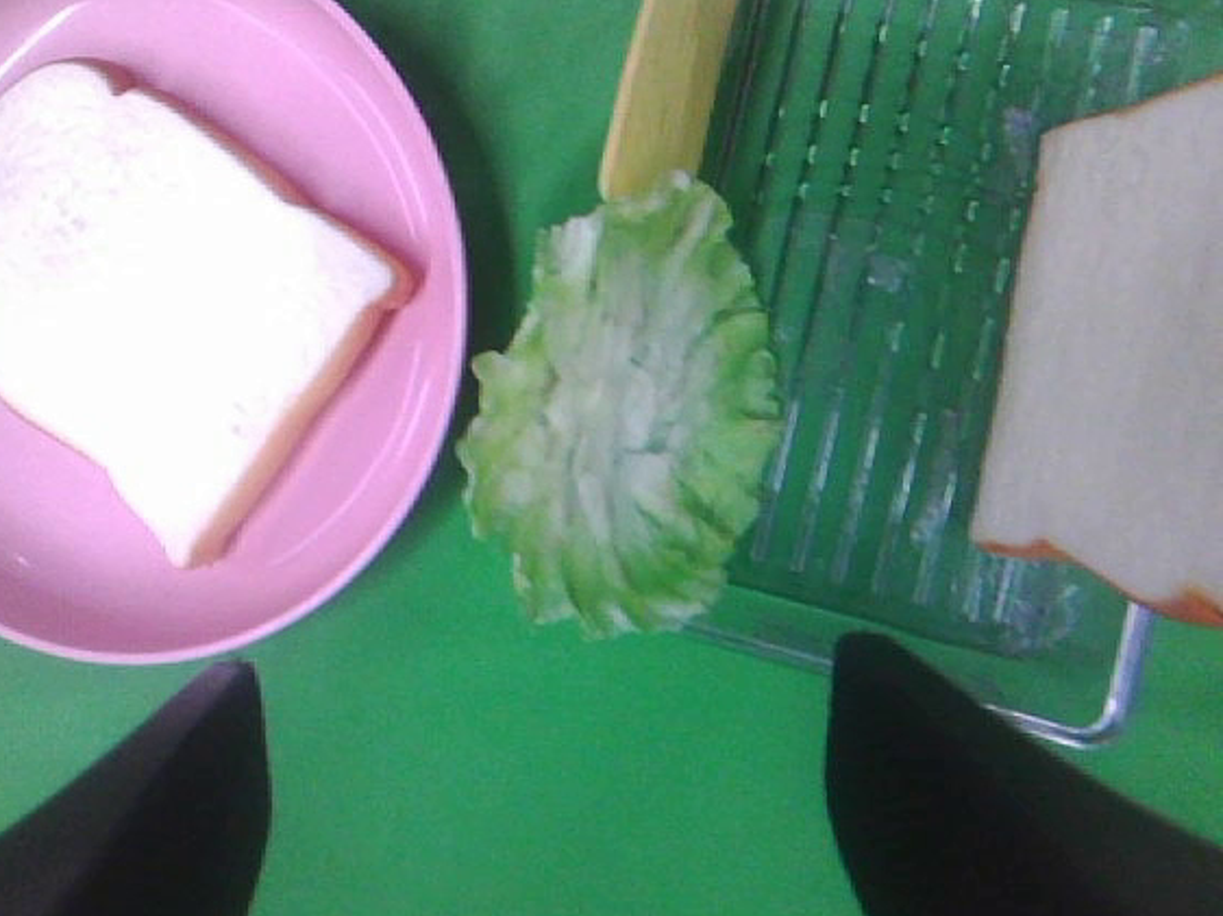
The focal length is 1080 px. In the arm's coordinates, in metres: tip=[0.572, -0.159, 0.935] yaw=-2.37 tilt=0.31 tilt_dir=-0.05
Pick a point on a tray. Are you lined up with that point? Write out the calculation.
Tray: pixel (886, 103)
Spot straight below the gripper: (647, 485)
Gap right in the image ~ 0.058 m
Gap up in the image ~ 0.100 m
Image right, in the arm's axes = (cos(yaw), sin(yaw)) = (cos(-2.37), sin(-2.37)) = (-0.717, -0.697)
Image up, in the arm's axes = (-sin(yaw), cos(yaw)) = (0.697, -0.717)
Move = gap right * image right + gap up * image up = 0.058 * (-0.717, -0.697) + 0.100 * (0.697, -0.717) = (0.028, -0.112) m
Target = tip + move = (0.572, -0.159) + (0.028, -0.112) = (0.600, -0.271) m
Length of the move = sqrt(0.028**2 + (-0.112)**2) = 0.115 m
Lined up (within 0.02 m)? 0.115 >= 0.02, so no
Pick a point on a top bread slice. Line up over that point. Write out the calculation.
Top bread slice: pixel (146, 292)
Spot straight below the gripper: (647, 485)
Gap right in the image ~ -0.148 m
Gap up in the image ~ 0.047 m
Image right, in the arm's axes = (cos(yaw), sin(yaw)) = (cos(-2.37), sin(-2.37)) = (-0.717, -0.697)
Image up, in the arm's axes = (-sin(yaw), cos(yaw)) = (0.697, -0.717)
Move = gap right * image right + gap up * image up = -0.148 * (-0.717, -0.697) + 0.047 * (0.697, -0.717) = (0.139, 0.069) m
Target = tip + move = (0.572, -0.159) + (0.139, 0.069) = (0.711, -0.090) m
Length of the move = sqrt(0.139**2 + 0.069**2) = 0.155 m
Lined up before the move (within 0.02 m)? 0.155 >= 0.02, so no
